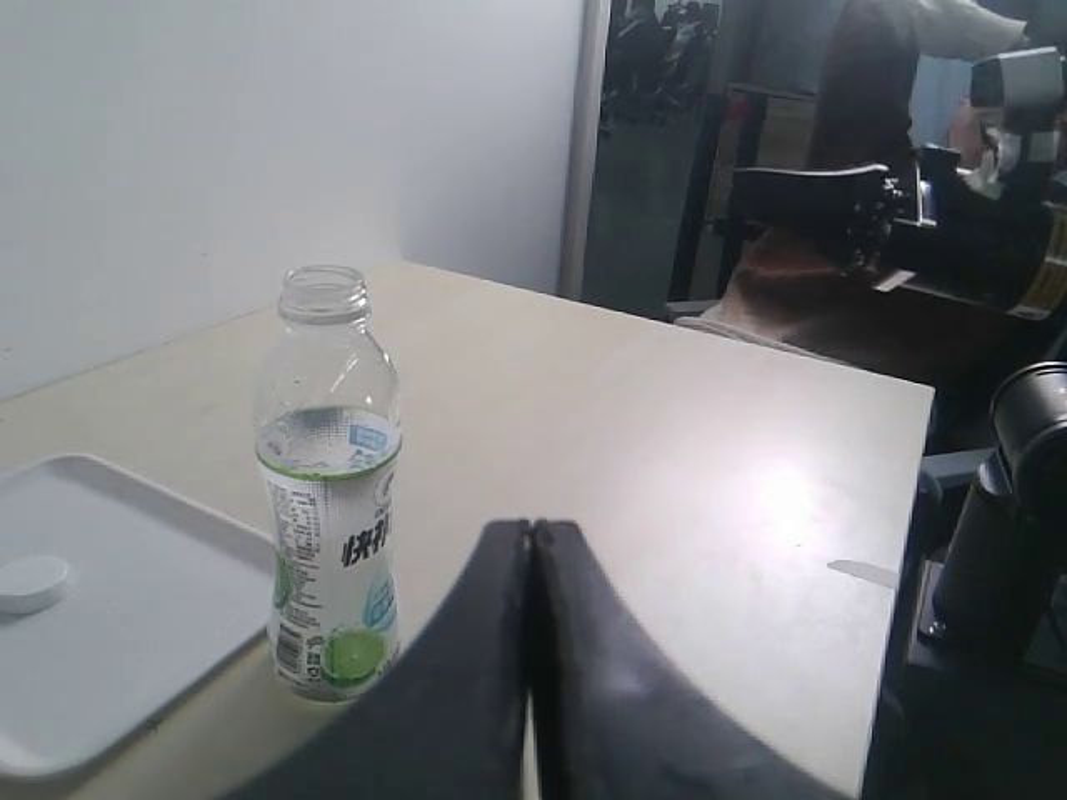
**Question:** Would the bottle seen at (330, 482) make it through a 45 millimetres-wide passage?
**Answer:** No.

